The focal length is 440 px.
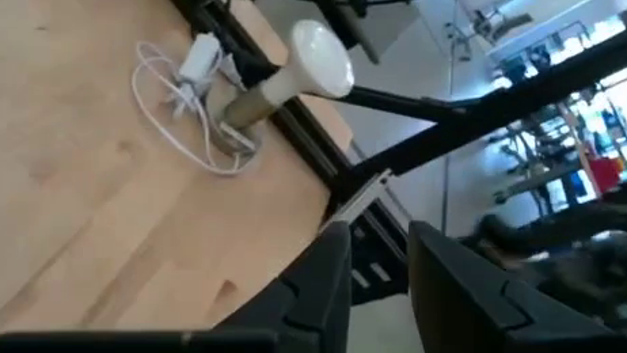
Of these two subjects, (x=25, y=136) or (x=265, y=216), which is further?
(x=265, y=216)

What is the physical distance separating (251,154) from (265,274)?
0.153 metres

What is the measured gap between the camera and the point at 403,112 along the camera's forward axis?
1.915 ft

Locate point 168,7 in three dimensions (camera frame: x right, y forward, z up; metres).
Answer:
(-0.186, 0.566, 0.218)

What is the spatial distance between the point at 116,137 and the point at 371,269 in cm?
48.4

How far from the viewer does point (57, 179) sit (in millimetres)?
373

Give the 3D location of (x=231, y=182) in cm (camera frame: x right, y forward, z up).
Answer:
(-9.7, 53.2, -0.7)

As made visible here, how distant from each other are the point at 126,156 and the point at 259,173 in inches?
7.25

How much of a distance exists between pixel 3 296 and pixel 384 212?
1.784 ft

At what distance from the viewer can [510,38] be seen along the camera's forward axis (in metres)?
4.480

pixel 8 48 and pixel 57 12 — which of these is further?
pixel 57 12

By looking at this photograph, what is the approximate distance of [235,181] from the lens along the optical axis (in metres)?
0.538

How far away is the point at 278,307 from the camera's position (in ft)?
0.215

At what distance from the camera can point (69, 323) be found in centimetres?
34.0

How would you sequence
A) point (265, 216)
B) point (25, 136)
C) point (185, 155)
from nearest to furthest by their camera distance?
point (25, 136)
point (185, 155)
point (265, 216)

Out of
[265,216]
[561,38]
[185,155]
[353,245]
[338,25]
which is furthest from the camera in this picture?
[561,38]

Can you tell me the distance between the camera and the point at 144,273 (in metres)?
0.401

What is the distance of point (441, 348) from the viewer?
0.267ft

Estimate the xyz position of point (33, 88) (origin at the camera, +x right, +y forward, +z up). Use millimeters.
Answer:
(-242, 386, 76)

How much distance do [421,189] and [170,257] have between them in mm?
2846

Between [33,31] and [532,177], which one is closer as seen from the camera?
[33,31]

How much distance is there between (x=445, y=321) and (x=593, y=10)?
5.147 metres

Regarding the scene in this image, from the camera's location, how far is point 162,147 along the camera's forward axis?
47.1 cm
